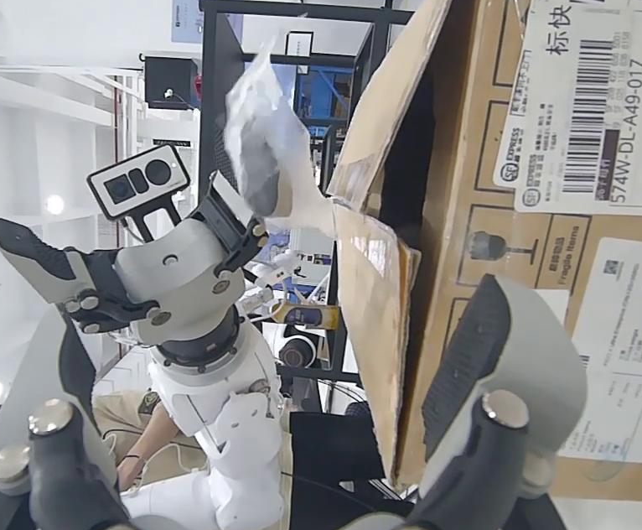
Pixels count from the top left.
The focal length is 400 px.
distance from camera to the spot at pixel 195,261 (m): 0.21
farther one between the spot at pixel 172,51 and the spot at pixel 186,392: spot at pixel 172,51
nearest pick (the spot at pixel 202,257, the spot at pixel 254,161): spot at pixel 254,161
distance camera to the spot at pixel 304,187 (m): 0.19
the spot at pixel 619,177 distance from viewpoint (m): 0.16
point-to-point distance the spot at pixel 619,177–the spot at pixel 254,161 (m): 0.15
